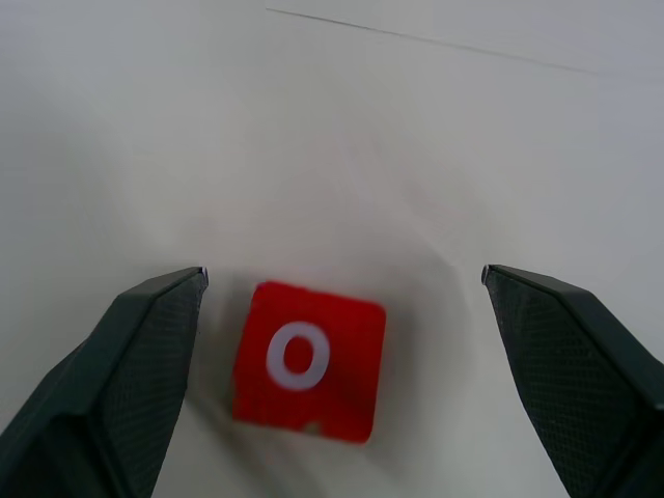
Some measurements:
> depth of pixel [433, 459]
Give it in mm.
About 98 millimetres.
> depth of pixel [209, 226]
Give it in mm.
About 113 millimetres.
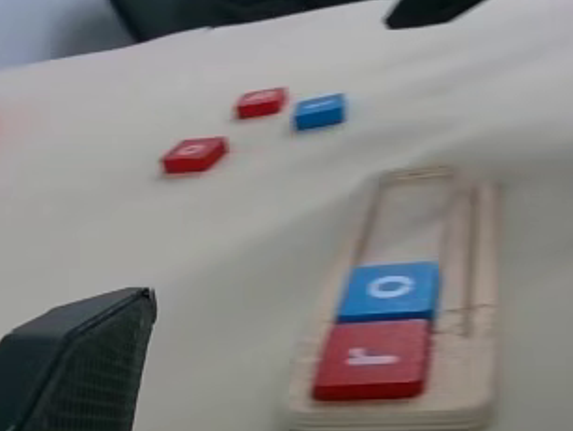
> depth of pixel [83, 428]
Give it in mm.
About 76 millimetres.
> depth of pixel [321, 234]
Give it in mm.
About 316 millimetres.
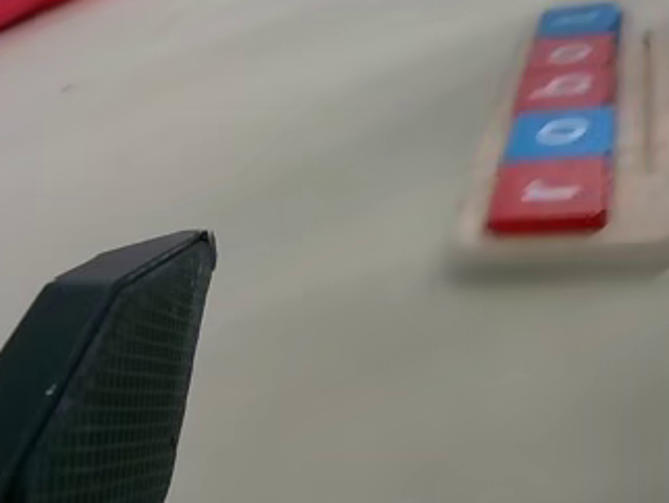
> depth of pixel [109, 435]
Give it in mm.
About 73 millimetres.
> depth of pixel [439, 292]
Give it in mm.
About 221 millimetres.
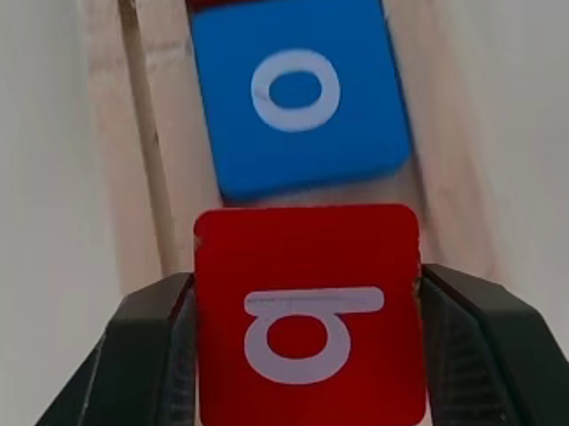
> depth of pixel [302, 175]
Give it in mm.
About 111 millimetres.
> depth of pixel [545, 208]
Give it in mm.
About 118 millimetres.
